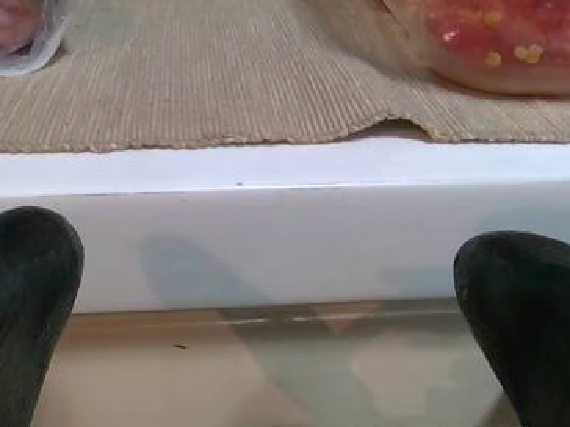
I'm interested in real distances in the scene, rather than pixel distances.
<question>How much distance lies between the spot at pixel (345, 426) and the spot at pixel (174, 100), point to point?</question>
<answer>123 millimeters</answer>
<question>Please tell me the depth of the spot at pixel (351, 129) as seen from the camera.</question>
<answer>161 millimeters</answer>
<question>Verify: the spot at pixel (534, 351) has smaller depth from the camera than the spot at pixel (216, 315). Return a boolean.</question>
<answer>true</answer>
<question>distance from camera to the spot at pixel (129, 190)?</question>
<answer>140 millimeters</answer>
